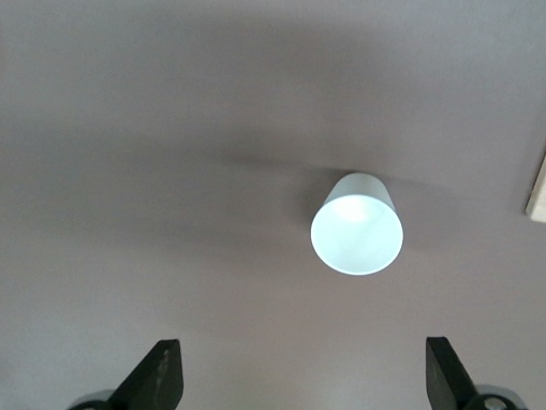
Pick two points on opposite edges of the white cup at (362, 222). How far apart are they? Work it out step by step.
Actual size: about 7.5 cm
Edges: (312, 244), (393, 210)
Apparent size = sqrt((393 - 312)^2 + (244 - 210)^2) = 88 px
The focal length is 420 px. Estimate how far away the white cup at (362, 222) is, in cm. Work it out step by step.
Distance = focal length * actual size / apparent size = 420 * 7.5 / 88 = 35.8 cm
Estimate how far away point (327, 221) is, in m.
0.372
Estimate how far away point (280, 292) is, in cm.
47.3
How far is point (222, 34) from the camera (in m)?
0.372
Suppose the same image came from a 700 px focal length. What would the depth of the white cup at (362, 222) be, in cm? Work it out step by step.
Distance = focal length * actual size / apparent size = 700 * 7.5 / 88 = 59.7 cm
